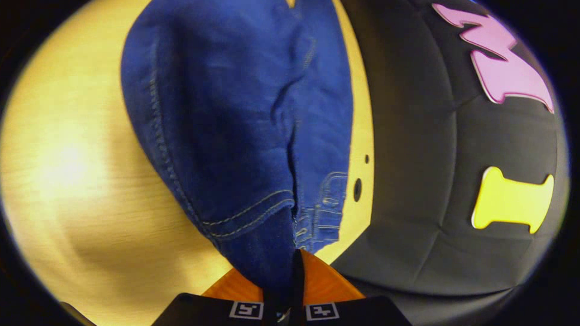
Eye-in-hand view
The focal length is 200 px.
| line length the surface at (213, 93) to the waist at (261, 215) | 4in |
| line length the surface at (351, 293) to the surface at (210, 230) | 4in |
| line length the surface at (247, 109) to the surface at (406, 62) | 17in |
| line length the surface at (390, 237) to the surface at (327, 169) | 15in |
